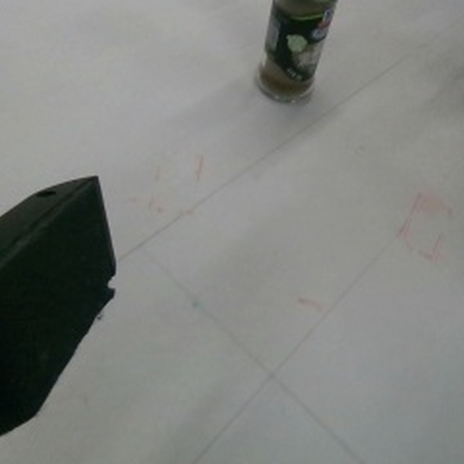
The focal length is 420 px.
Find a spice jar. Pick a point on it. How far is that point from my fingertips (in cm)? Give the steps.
Where the fingertips would meet: pixel (314, 214), depth ≈ 10.8 cm
Spice jar: pixel (279, 84), depth ≈ 28.0 cm
Forward = object depth - fingertip depth = 28.0 - 10.8 = 17.2 cm
Right of the fingertips ≈ -1.6 cm
Down from the fingertips ≈ -9.4 cm
Distance = √(forward² + right² + down²) = √(17.2² + (-1.6)² + (-9.4)²) = 19.7 cm
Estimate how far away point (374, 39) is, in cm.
35.8
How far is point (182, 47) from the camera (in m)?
0.30
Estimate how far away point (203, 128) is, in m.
0.26
